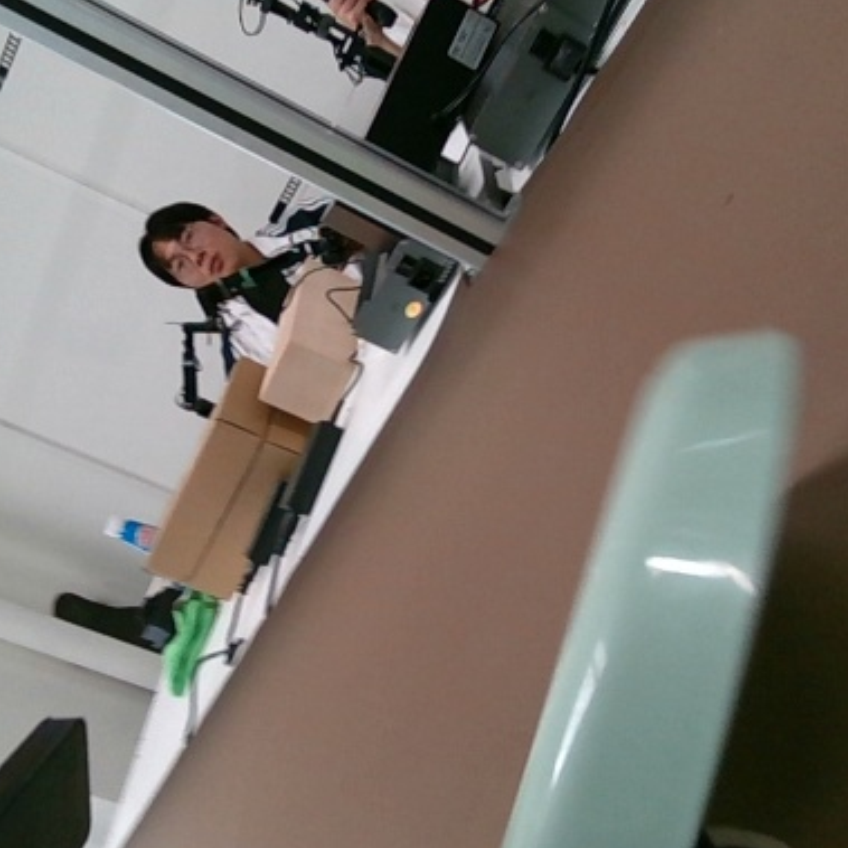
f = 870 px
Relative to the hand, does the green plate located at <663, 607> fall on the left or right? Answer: right
